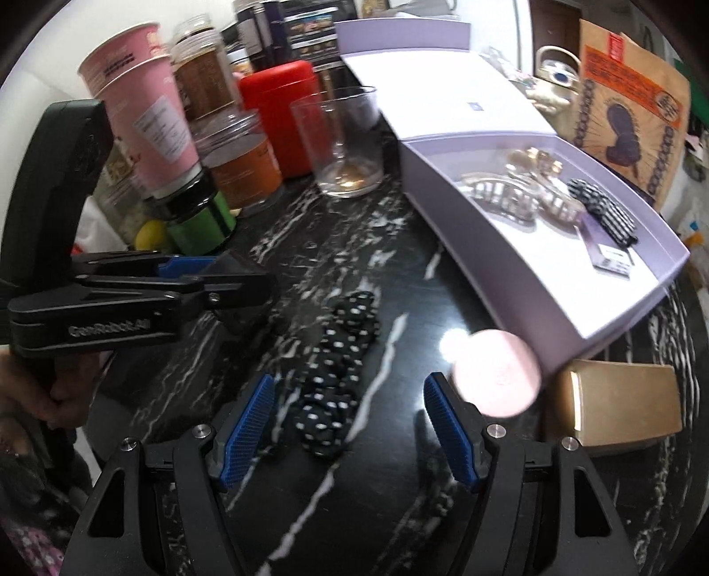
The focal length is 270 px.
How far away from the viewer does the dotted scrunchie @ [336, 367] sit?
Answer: 138 millimeters, roughly.
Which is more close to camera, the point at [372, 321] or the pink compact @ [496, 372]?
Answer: The nearer one is the pink compact @ [496, 372].
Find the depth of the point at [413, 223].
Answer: Approximately 234 millimeters.
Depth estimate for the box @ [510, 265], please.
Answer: Approximately 130 millimeters.
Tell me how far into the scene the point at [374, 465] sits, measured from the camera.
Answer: Around 125 millimeters.
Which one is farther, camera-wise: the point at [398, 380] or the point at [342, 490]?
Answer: The point at [398, 380] is deeper.
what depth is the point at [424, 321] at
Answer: I'd estimate 173 millimeters.
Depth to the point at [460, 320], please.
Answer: The camera is 168 millimeters from the point at [460, 320].
